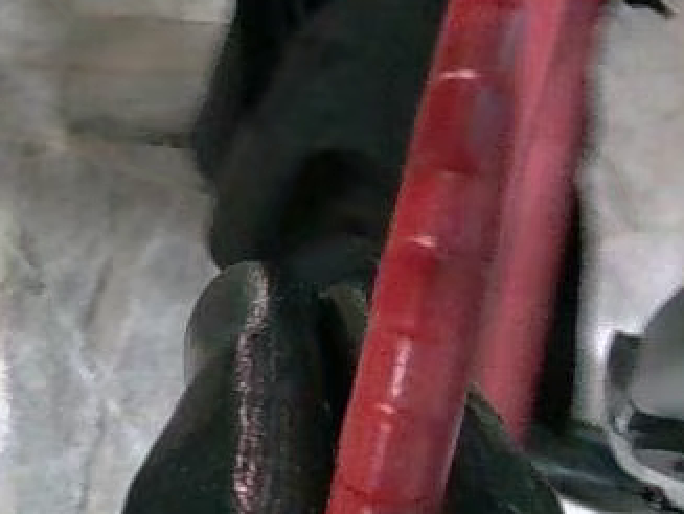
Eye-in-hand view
Question: Which sits in front relative to the camera, the point at (655, 203) or the point at (546, 5)?
Answer: The point at (546, 5).

Question: I'm wondering how far the point at (655, 203) is from the point at (55, 216). A rough figure will do.
Answer: 0.63 meters.

Question: ok so the point at (51, 331) and the point at (178, 17), which one is further away from the camera in this shot
Answer: The point at (178, 17).

Question: How much distance separates the camera from the point at (55, 216)? A rough figure will do.
Answer: 0.86 meters.

Question: Checking: how far is the point at (30, 147) from my camera right now? A rough figure will do.
Answer: 0.89 meters.

Question: what is distance between the point at (546, 5) and the point at (30, 147)
A rough figure will do.
Answer: 0.90 meters.

Question: How far would I have to move to get from the point at (630, 258) to the point at (178, 17) in a straight line? A rough figure will do.
Answer: 0.56 meters.

Question: What is the depth value of the point at (630, 258)? A rough figure will do.
Answer: 0.90 meters.

